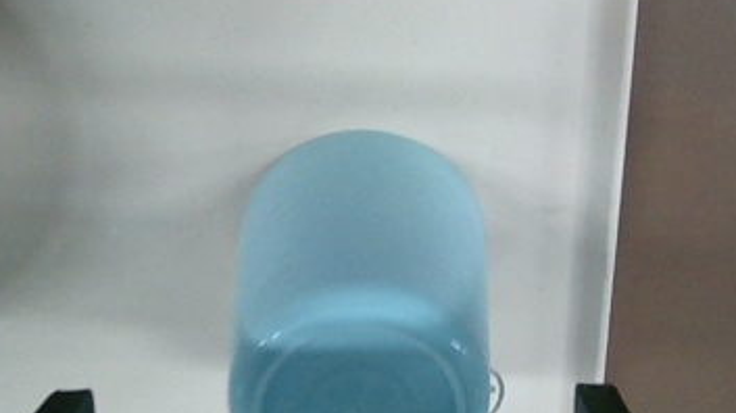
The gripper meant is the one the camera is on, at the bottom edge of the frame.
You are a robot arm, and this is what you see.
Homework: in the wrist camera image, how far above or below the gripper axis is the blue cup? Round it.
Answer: Up by 2 cm.
